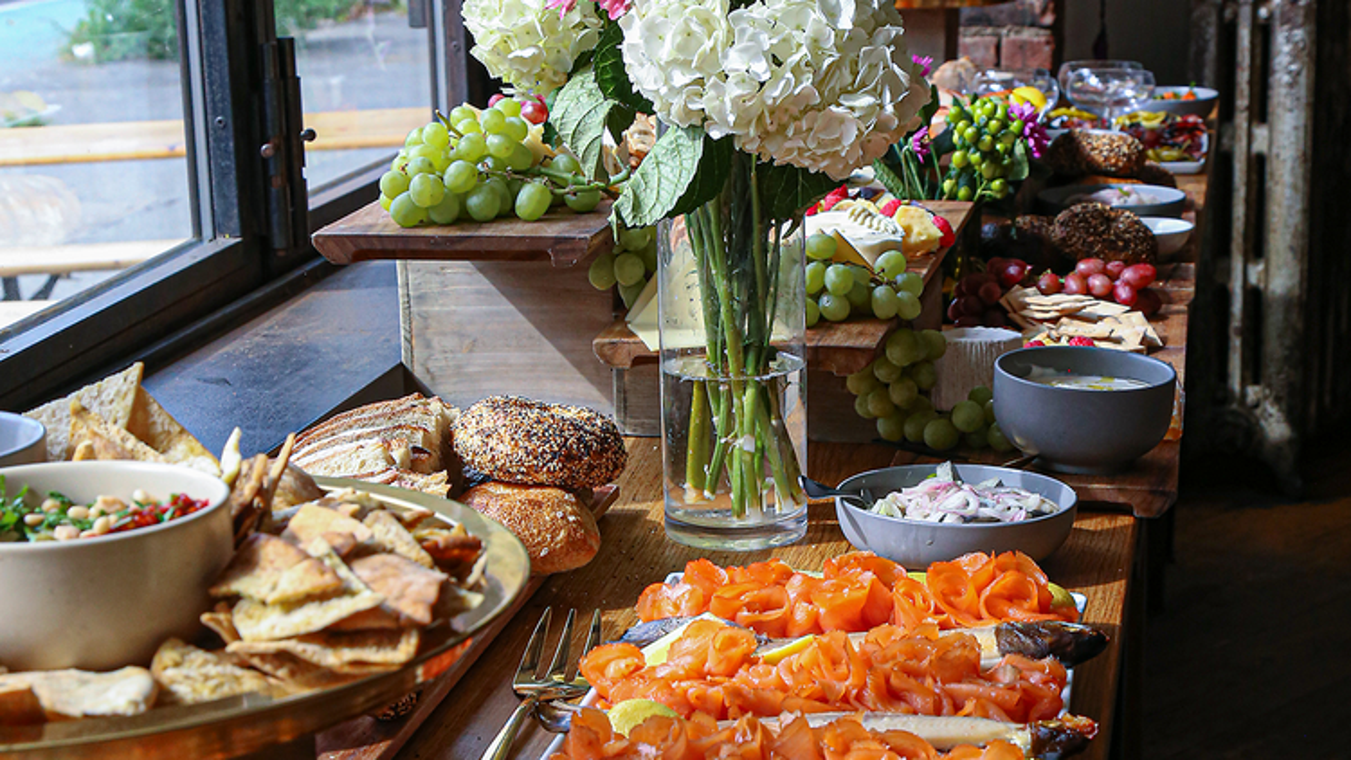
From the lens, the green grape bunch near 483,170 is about 1.56 m away.
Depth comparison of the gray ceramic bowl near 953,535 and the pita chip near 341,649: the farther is the gray ceramic bowl.
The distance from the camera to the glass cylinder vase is 1.37 m.
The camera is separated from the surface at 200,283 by 1.91 m.
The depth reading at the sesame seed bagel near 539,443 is 1.37 m.
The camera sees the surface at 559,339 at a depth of 1.68 m.
